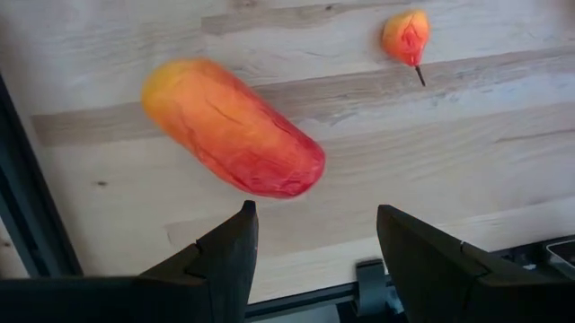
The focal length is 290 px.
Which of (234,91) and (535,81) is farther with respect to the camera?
(535,81)

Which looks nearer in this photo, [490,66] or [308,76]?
[308,76]

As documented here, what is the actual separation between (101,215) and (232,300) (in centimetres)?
16.9

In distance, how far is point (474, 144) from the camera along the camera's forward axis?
243mm

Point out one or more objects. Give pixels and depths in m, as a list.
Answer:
- long red-orange fruit [233,127]: 0.151 m
- small orange fruit [406,36]: 0.182 m
- black frame rail [26,223]: 0.184 m

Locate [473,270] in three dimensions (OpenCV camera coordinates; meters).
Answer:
(0.038, 0.022, 0.060)

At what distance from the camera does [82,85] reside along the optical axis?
0.174 metres

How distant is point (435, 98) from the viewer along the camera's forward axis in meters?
0.223

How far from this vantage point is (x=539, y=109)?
0.245m

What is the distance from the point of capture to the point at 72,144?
18.2cm

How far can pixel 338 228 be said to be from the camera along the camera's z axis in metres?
0.240

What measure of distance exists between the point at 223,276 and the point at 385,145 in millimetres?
187

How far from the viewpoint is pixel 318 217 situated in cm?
23.3

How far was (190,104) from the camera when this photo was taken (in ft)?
0.485

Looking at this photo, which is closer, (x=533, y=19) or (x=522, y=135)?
(x=533, y=19)

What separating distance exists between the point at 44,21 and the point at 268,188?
6.16 inches

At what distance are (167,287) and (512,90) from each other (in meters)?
0.287

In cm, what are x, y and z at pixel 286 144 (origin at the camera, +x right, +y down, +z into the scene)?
(-0.2, -1.1, 15.9)
